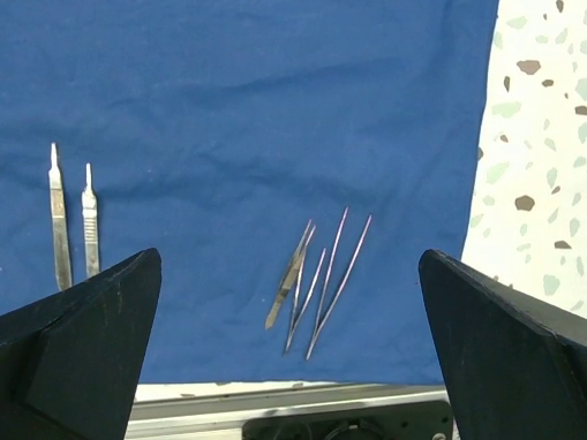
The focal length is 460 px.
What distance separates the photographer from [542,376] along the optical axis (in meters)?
0.078

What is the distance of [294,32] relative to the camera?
319mm

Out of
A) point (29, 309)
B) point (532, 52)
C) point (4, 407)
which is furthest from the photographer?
point (532, 52)

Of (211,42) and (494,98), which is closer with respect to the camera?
(211,42)

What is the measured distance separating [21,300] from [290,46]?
0.280 meters

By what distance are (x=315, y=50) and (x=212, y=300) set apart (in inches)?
8.26

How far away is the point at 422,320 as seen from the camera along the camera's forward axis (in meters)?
0.394

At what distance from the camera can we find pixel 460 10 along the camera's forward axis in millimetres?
332

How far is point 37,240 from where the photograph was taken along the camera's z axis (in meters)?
0.336

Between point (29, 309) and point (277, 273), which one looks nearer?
point (29, 309)

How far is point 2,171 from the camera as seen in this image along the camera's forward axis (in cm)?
31.7

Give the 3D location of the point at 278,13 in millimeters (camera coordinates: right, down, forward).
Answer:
(-11, -146, 314)

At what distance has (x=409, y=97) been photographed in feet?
1.126

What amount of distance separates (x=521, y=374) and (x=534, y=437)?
10 millimetres

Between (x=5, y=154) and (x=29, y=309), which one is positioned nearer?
(x=29, y=309)

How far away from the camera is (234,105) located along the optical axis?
1.069 ft

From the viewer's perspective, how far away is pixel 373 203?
0.362 meters

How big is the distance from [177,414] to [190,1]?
0.336 meters

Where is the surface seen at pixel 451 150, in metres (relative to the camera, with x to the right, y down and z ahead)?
(0.127, -0.056, 0.362)

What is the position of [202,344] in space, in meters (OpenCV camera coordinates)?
(-0.076, 0.104, 0.381)

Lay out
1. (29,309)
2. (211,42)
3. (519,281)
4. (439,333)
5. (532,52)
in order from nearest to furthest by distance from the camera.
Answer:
(29,309) < (439,333) < (211,42) < (532,52) < (519,281)

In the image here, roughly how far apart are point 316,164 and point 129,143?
13.8cm

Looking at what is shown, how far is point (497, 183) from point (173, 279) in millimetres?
280
